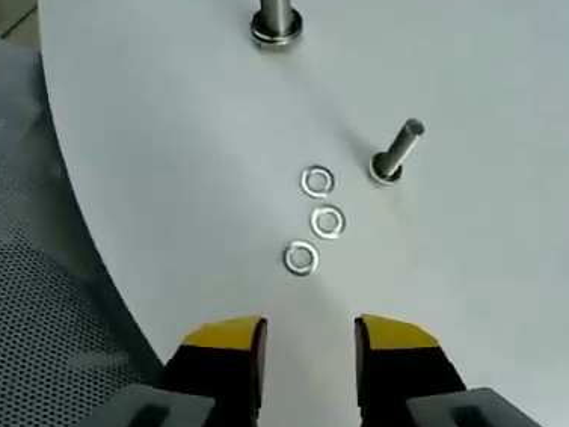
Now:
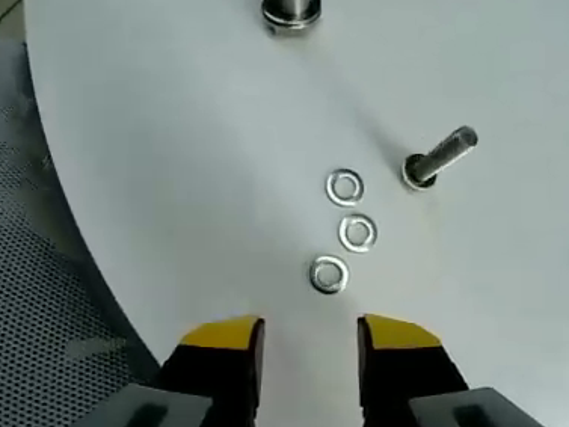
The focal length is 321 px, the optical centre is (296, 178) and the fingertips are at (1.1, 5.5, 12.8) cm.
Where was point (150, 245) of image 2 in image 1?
[146, 235]
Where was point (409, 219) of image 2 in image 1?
[376, 211]
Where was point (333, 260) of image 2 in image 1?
[305, 245]
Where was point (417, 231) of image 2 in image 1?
[384, 222]
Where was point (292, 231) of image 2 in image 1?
[268, 221]
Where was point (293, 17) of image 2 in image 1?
[277, 34]
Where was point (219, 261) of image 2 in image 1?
[205, 247]
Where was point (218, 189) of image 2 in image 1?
[207, 184]
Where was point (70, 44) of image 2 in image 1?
[80, 56]
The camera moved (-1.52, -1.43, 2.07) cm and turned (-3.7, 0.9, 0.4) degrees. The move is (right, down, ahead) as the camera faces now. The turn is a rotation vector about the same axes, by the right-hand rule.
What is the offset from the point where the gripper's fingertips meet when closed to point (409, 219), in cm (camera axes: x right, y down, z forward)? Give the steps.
Same point in image 1: (376, 211)
Lens distortion: too large to triangulate
Depth ≈ 15.6 cm
Right of the camera ≈ 5.8 cm
Down from the camera ≈ 2.1 cm
From the fingertips = (right, down, depth) − fingertips = (5.8, 2.1, 15.6) − (1.1, 5.5, 12.8) = (4.7, -3.4, 2.8) cm
Would closing now pinch that exact spot? no
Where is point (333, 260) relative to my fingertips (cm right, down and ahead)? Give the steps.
Same point in image 1: (305, 245)
Lens distortion: small
Without the rotation = (305, 245) rotated by (3.7, -0.9, -0.4) degrees = (300, 224)
Parallax in y = 224 − 260 = -36 px
Pixels from centre = 224 − 178 = 46 px
Depth = (focal length × move down − pixels from centre × move ahead) / parallax = (321 × (-1.43) − 46 × 2.07) / (-36) = (-459.03 − 95.22) / (-36) = -554.25 / (-36) = 15.4 cm
Right of the camera = (x − centre x) × depth / focal length = (333 − 296) × 15.4 / 321 = 1.8 cm
Down from the camera = (y − centre y) × depth / focal length = (260 − 178) × 15.4 / 321 = 3.9 cm
From the fingertips = (right, down, depth) − fingertips = (1.8, 3.9, 15.4) − (1.1, 5.5, 12.8) = (0.7, -1.6, 2.6) cm
Would closing now pinch that exact spot? no
